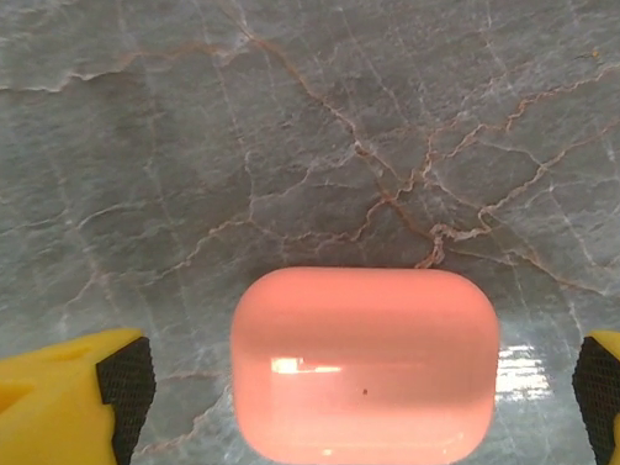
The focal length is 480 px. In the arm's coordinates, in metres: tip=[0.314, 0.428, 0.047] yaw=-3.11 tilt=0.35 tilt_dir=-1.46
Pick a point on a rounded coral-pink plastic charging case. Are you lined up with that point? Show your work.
Rounded coral-pink plastic charging case: at (365, 354)
Spot straight below the gripper: (365, 332)
Error right in the picture ≈ 0.000 m
Error up in the picture ≈ -0.004 m
Picture right, in the arm's axes = (cos(yaw), sin(yaw)) = (cos(-3.11), sin(-3.11)) = (-1.000, -0.032)
Picture up, in the arm's axes = (-sin(yaw), cos(yaw)) = (0.032, -1.000)
Move = error right × picture right + error up × picture up = 0.000 × (-1.000, -0.032) + (-0.004) × (0.032, -1.000) = (0.000, 0.004) m
Goal = tip + move = (0.314, 0.428) + (0.000, 0.004) = (0.314, 0.432) m
Length of the move = √(0.000² + 0.004²) = 0.004 m
Lined up (within 0.02 m)? 0.004 < 0.02, so yes
